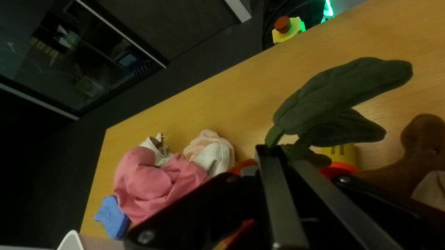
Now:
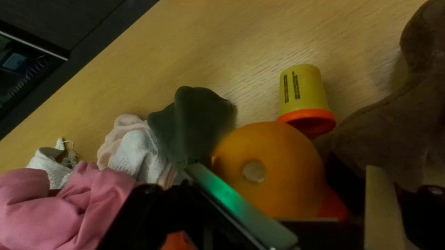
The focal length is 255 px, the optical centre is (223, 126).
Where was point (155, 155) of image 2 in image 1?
[220, 162]
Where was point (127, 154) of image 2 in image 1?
[204, 157]
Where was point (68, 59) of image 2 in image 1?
[166, 67]
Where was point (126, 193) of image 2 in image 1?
[200, 180]
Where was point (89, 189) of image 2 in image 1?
[179, 170]
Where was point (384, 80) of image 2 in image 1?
[394, 157]
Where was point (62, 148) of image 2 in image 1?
[159, 140]
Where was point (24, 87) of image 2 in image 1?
[128, 82]
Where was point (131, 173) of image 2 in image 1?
[205, 169]
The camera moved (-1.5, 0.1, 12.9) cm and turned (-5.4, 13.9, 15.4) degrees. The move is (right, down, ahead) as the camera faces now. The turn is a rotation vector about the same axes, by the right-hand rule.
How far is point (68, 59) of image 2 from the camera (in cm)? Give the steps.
Same point in image 1: (166, 67)
Lens distortion: small
Without the rotation = (166, 67) rotated by (5.4, -13.9, -15.4) degrees = (75, 63)
Parallax in x = 75 - 68 = 7 px, too small to triangulate
Depth ≈ 228.4 cm
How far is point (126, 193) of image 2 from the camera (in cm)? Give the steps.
Same point in image 1: (200, 180)
Lens distortion: small
Without the rotation = (200, 180) rotated by (5.4, -13.9, -15.4) degrees = (149, 170)
Parallax in x = 149 - 126 = 23 px
Pixels from centre = 149 - 223 = -74 px
Depth = (focal length × move right - pixels from centre × move ahead) / parallax = (255 × (-1.5) - (-74) × 12.9) / 23 = (-382.5 - (-954.6)) / 23 = 572.1 / 23 = 24.9 cm
